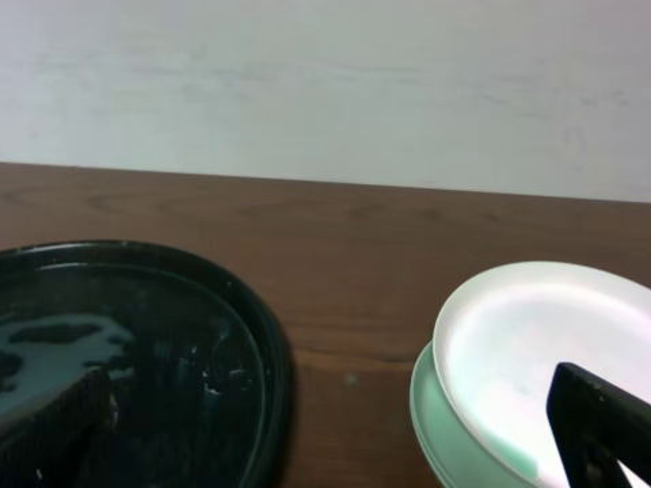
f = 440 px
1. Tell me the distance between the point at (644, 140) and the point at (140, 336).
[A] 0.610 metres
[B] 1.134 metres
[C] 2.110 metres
A
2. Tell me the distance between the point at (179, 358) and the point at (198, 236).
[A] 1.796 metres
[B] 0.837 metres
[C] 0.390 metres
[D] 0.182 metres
D
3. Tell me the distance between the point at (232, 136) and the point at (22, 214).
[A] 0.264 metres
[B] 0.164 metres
A
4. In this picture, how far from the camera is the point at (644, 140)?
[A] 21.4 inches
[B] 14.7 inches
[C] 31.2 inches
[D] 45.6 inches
A
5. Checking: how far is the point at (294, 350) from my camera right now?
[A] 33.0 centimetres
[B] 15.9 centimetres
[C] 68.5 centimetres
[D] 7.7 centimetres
A
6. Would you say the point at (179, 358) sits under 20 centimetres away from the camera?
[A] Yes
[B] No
B
